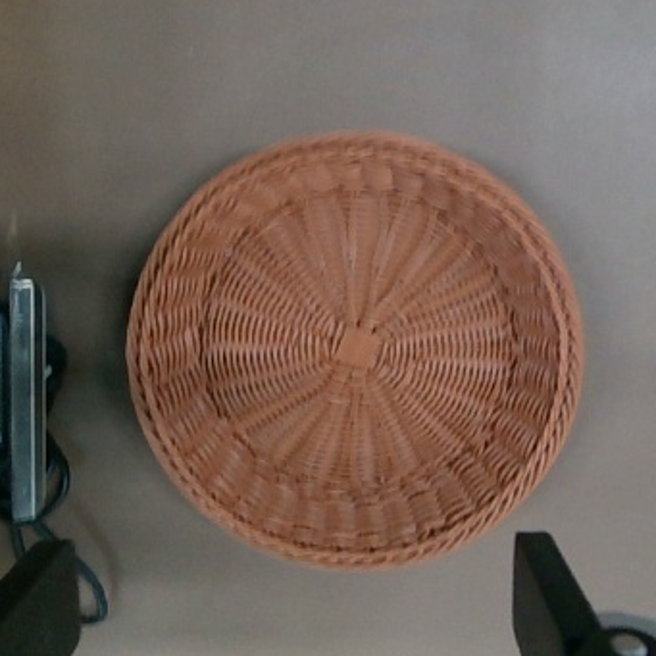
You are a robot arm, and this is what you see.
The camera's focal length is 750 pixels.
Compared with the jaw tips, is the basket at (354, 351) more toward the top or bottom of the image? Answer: top
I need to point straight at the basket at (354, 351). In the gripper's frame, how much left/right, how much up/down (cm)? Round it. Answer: left by 2 centimetres, then down by 5 centimetres
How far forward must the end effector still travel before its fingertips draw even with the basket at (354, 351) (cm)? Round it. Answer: approximately 35 centimetres
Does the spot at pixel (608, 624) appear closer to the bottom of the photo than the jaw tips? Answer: yes
